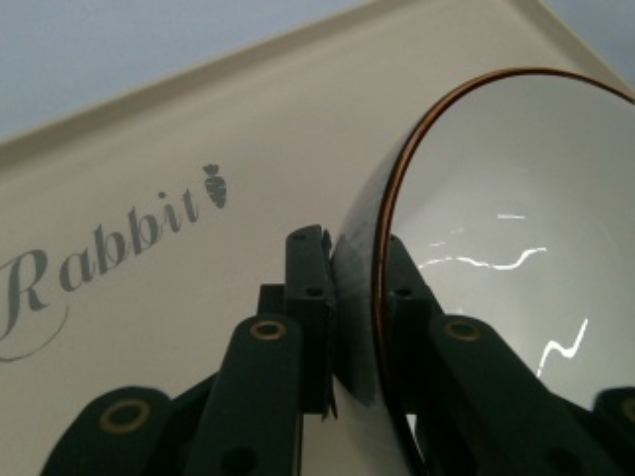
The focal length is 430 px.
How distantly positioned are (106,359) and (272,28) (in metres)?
0.177

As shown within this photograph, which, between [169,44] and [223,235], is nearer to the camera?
[223,235]

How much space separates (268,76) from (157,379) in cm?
14.3

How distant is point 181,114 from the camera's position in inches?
7.15

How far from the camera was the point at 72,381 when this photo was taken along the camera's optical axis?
13.2 cm

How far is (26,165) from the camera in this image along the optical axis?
15.1 cm

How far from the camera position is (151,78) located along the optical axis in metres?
0.187

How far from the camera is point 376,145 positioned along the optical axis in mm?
208

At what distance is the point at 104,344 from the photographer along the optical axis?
139 mm

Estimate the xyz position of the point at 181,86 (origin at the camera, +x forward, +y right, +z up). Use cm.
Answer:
(18.0, -5.8, 6.4)

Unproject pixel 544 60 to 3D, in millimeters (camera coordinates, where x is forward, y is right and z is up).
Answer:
(280, 144, 113)

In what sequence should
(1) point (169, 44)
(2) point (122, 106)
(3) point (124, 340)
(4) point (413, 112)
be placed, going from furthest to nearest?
(4) point (413, 112), (1) point (169, 44), (2) point (122, 106), (3) point (124, 340)

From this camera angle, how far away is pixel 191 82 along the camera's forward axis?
0.599ft

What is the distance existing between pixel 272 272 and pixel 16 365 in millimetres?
89

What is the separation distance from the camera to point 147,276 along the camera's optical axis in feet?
0.497

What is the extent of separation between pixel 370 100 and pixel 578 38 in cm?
16.2

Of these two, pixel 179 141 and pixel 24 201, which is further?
pixel 179 141

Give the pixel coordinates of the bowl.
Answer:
(548, 246)
